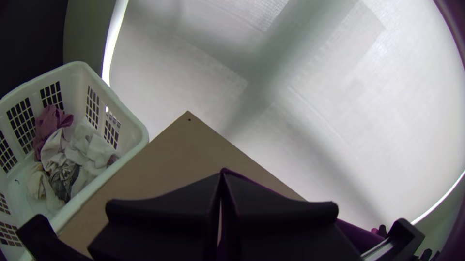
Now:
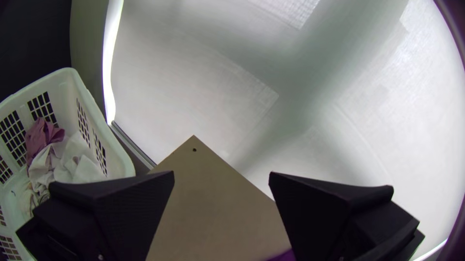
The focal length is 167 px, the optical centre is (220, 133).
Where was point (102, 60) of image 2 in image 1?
[104, 57]
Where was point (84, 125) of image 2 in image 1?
[93, 109]
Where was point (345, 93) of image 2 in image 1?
[292, 77]
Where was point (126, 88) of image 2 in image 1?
[126, 81]
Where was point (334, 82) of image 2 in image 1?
[284, 71]
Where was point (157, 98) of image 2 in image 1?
[155, 88]
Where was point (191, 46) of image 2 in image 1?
[186, 48]
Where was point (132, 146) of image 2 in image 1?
hidden
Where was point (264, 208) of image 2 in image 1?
[242, 163]
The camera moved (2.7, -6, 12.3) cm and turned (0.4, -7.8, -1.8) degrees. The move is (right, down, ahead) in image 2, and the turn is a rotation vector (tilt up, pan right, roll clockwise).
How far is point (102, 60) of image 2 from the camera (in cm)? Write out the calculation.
Match in image 1: (104, 57)
Lens distortion: too large to triangulate
Estimated depth ≈ 41.8 cm
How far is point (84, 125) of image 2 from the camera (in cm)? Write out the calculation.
Match in image 1: (93, 109)
Lens distortion: too large to triangulate
Estimated depth ≈ 33.4 cm
